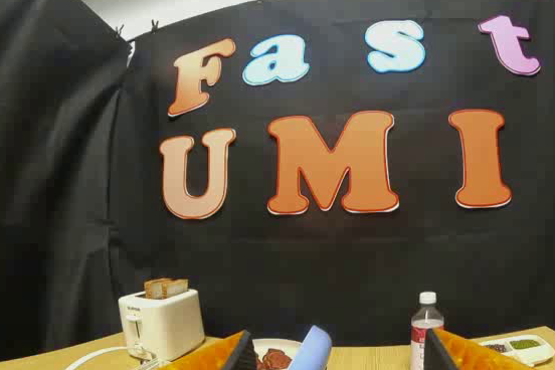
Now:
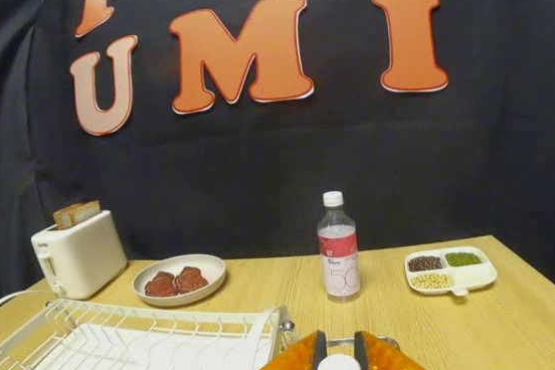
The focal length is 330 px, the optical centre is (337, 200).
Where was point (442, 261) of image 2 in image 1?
[507, 347]
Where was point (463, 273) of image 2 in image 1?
[526, 354]
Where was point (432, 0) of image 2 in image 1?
[498, 120]
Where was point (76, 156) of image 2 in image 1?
[154, 230]
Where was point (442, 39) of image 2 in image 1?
[506, 157]
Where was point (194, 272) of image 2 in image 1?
[280, 354]
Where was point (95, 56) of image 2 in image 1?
[188, 141]
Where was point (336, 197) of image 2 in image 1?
[430, 296]
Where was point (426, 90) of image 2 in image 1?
[493, 206]
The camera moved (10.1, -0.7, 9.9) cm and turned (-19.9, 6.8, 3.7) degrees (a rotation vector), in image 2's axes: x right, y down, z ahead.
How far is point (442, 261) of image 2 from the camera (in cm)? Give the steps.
Match in image 1: (507, 347)
Lens distortion: too large to triangulate
Estimated depth ≈ 56.1 cm
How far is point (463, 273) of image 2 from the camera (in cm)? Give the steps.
Match in image 1: (526, 354)
Lens distortion: too large to triangulate
Estimated depth ≈ 50.2 cm
